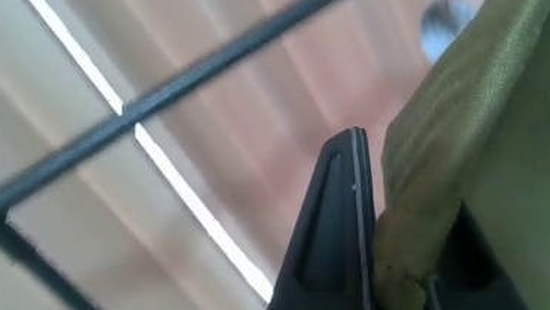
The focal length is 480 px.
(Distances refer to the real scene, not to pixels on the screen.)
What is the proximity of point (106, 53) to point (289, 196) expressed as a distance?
34.9cm

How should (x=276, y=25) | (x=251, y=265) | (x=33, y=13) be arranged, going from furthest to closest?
(x=251, y=265), (x=33, y=13), (x=276, y=25)

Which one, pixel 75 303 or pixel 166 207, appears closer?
pixel 75 303

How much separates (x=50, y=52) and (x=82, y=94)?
64mm

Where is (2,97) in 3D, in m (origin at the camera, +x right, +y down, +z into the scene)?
(-0.348, -0.074, 0.664)

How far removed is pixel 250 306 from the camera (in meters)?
0.850

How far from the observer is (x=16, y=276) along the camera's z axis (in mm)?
764

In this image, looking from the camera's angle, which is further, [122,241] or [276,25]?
[122,241]

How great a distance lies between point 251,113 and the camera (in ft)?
2.437

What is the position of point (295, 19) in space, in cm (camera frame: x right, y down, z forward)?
(2.0, -12.3, 43.5)

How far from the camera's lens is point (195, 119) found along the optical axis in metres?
0.731

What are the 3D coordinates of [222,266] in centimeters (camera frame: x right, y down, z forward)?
(-8.6, 18.6, 81.2)

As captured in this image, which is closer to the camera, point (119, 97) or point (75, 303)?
point (75, 303)

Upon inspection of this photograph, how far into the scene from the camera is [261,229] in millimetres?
814

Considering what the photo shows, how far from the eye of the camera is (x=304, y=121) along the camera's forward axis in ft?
2.527

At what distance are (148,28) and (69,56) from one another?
106mm

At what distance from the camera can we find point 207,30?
2.241 feet

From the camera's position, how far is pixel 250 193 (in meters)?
0.792

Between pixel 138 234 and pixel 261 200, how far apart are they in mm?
201

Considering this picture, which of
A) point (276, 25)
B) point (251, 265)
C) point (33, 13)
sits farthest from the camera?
point (251, 265)

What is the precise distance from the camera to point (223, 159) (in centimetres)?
76.3

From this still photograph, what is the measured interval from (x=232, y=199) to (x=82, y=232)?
0.748 feet

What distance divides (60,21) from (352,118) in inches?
17.30
